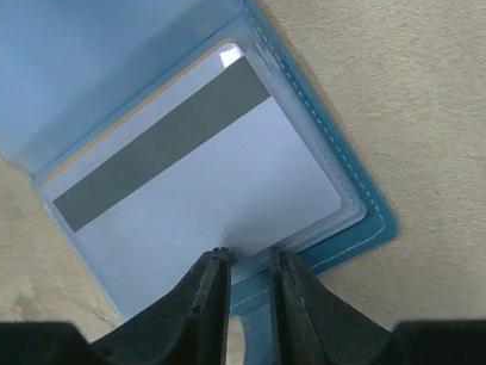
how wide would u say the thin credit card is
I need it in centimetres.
4.9

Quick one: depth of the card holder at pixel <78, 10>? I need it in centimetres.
14.8

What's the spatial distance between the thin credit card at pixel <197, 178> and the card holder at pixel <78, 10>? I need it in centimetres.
5.9

